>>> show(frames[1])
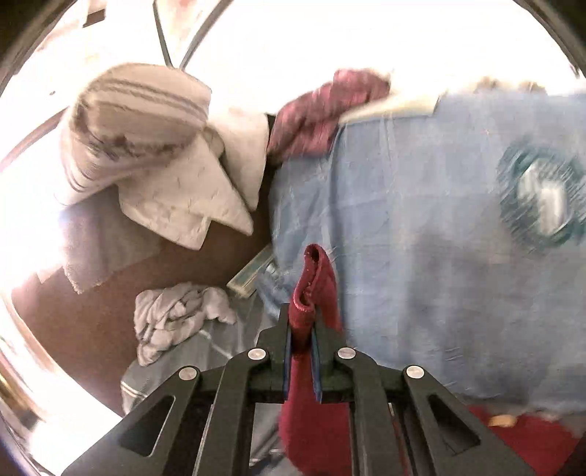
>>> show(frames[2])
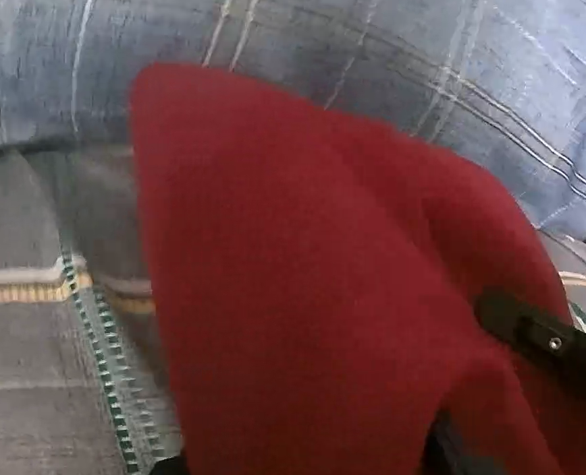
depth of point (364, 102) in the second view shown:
0.276 metres
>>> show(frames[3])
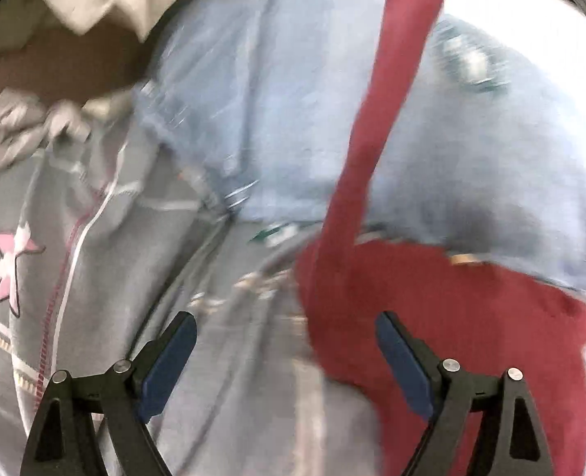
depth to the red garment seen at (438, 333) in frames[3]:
0.217 metres
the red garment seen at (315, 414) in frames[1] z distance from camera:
0.102 metres
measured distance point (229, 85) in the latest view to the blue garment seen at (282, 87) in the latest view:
0.079 metres
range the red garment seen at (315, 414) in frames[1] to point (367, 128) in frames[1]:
0.367 metres
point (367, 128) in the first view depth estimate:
0.310 metres
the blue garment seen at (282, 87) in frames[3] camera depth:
0.333 metres
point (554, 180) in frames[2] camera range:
0.371 metres
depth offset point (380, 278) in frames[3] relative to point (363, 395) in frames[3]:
0.100 metres
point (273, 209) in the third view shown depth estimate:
0.397 metres
